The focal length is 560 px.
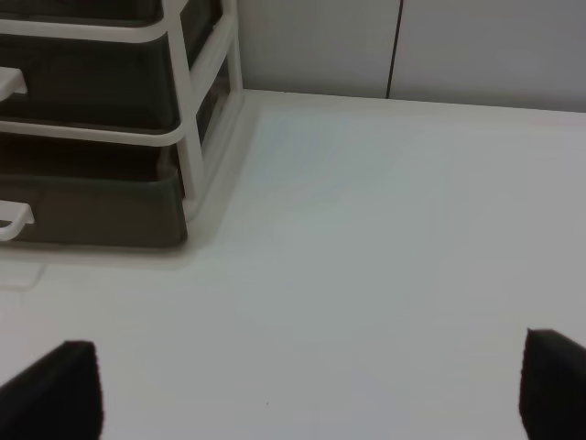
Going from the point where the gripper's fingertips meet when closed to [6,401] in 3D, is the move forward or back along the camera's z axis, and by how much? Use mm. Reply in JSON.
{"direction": "back", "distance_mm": 29}

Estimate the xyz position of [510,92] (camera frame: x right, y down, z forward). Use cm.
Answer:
(27.3, -16.3, 71.2)

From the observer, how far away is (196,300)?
17.90 inches

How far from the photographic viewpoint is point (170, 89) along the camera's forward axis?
42.9 centimetres

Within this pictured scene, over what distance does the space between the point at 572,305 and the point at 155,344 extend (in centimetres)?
33.8

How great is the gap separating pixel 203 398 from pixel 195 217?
18.3cm

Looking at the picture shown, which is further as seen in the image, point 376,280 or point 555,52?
point 555,52

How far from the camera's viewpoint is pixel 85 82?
0.42 metres

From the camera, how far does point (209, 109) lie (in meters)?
0.58

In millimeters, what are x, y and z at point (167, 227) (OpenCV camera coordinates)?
(-107, 6, 466)

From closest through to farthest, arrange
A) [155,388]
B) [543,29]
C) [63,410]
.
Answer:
[63,410] → [155,388] → [543,29]

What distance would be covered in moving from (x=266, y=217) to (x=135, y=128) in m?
0.15

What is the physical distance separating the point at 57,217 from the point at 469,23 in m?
0.50

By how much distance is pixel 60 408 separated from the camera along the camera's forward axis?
102 mm

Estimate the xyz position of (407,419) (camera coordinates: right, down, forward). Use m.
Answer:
(0.078, 0.137, 0.389)

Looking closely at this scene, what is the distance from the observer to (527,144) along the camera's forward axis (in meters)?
0.63

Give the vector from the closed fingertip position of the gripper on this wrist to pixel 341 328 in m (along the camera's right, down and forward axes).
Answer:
(0.034, 0.055, 0.319)

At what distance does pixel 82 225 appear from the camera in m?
0.47

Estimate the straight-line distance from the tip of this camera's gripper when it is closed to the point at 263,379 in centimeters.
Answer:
30.0

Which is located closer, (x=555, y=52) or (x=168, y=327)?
(x=168, y=327)

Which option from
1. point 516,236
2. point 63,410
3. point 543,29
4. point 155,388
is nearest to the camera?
point 63,410

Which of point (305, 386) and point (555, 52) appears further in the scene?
point (555, 52)

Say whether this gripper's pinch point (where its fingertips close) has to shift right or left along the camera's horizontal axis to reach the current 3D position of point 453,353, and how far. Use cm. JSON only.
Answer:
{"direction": "right", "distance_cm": 11.8}

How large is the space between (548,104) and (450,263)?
347 mm

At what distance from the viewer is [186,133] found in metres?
0.46

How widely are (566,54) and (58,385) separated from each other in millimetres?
715

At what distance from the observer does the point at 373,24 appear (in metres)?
0.67
